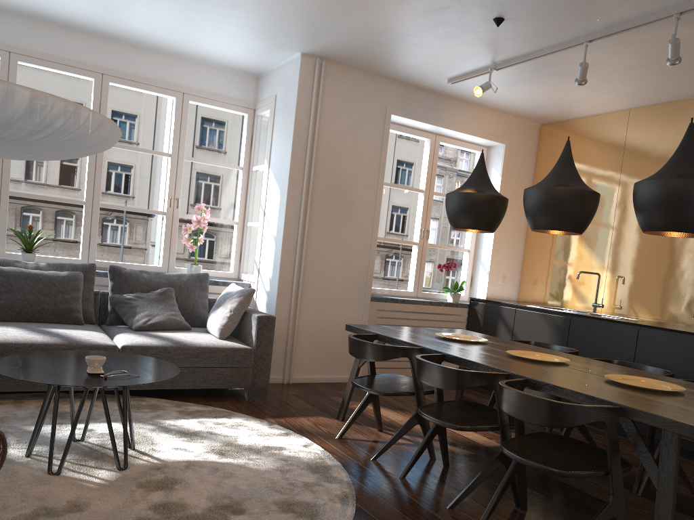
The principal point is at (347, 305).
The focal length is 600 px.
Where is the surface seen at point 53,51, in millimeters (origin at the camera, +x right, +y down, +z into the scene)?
(-2403, -2073, 4902)

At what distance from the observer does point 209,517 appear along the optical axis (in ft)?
8.13

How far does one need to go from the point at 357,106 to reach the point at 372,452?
3.14 m

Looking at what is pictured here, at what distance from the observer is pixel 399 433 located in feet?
11.4

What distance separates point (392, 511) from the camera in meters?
2.76

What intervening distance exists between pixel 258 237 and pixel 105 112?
1.67 metres

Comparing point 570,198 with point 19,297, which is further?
point 19,297

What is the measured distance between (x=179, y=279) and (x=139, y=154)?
5450 cm

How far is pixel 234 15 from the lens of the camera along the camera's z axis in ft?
14.2

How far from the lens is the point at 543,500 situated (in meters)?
3.10

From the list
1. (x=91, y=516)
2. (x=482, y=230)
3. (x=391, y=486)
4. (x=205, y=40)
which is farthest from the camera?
(x=205, y=40)

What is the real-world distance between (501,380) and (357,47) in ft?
10.1

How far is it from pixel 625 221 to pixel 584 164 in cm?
77

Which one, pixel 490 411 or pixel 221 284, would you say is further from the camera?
pixel 221 284

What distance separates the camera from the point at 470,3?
3719 mm

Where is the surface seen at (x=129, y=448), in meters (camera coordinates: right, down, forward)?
(-1.15, 0.76, 3.17)

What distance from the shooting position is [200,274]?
5.15 meters

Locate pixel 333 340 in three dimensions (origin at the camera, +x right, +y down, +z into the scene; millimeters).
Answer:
(-120, 320, 5450)

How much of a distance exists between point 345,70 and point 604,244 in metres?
2.88

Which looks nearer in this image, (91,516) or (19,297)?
(91,516)

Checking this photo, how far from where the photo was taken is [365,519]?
2641 millimetres

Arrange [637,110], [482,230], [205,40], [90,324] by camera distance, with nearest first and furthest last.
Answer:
[482,230], [90,324], [205,40], [637,110]

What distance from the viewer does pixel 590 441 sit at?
3.93m
